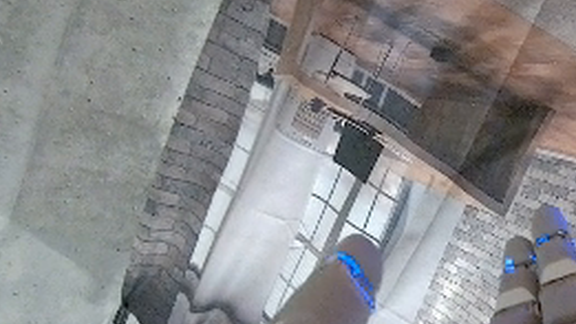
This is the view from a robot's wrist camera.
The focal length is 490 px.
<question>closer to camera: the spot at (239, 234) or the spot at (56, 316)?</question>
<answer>Pretty sure it's the spot at (239, 234).</answer>
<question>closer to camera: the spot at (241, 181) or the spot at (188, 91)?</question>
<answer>Pretty sure it's the spot at (241, 181).</answer>
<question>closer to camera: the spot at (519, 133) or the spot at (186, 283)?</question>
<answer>Pretty sure it's the spot at (519, 133).</answer>
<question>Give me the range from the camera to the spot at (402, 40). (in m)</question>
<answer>I'd estimate 0.64 m.</answer>
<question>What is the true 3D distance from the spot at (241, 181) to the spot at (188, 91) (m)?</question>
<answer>Around 0.23 m.</answer>
